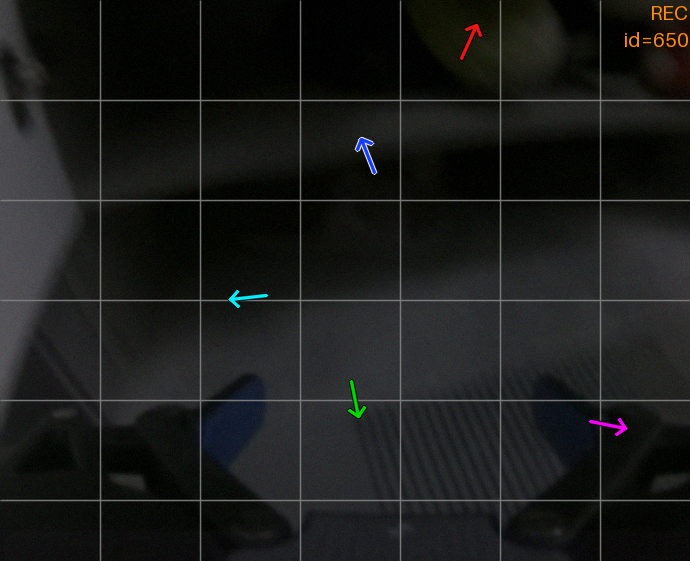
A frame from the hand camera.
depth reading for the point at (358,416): 0.387 meters
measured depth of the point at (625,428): 0.082 meters
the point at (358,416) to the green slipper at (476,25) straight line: 0.325 meters
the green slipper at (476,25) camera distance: 0.333 meters
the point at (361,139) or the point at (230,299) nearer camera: The point at (361,139)
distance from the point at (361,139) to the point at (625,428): 0.315 meters
